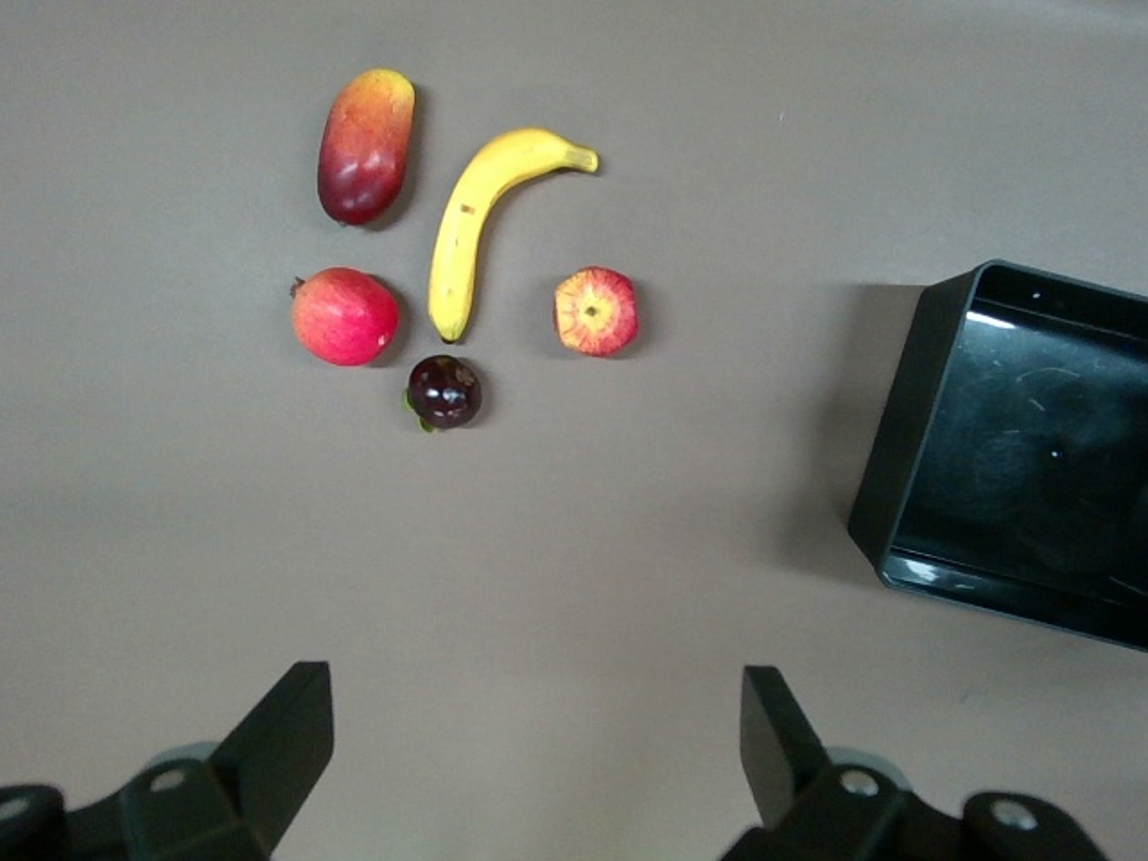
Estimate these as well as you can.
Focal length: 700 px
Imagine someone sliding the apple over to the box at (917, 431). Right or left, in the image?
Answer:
Right.
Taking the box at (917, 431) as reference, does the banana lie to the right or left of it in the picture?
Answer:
Left.
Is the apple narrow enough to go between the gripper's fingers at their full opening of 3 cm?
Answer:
No.
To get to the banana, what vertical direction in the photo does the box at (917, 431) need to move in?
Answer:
Up.
